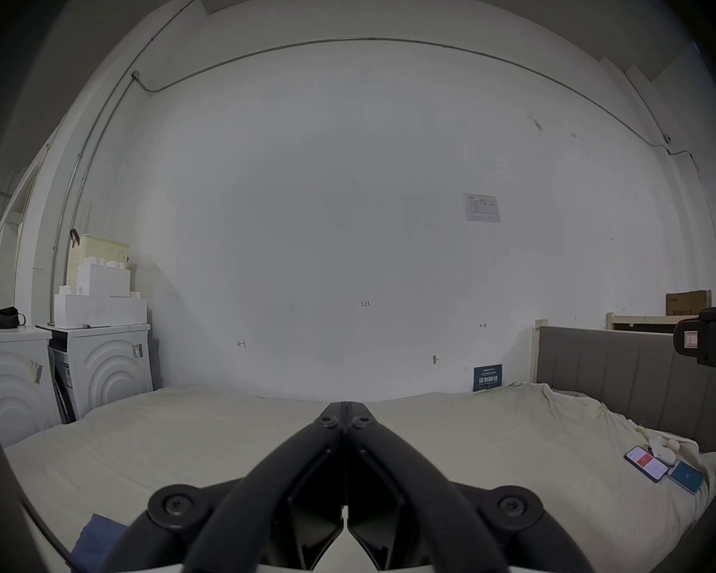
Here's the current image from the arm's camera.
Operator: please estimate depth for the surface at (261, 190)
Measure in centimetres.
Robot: 122.3 cm, roughly.
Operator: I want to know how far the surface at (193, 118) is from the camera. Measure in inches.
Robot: Somewhere near 51.3 in.
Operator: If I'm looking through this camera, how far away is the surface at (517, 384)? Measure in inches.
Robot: That's 40.7 in.
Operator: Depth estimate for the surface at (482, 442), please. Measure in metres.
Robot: Roughly 0.586 m.
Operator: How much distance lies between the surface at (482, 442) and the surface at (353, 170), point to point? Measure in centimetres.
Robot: The distance is about 133.4 cm.
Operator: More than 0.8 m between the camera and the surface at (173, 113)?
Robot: Yep
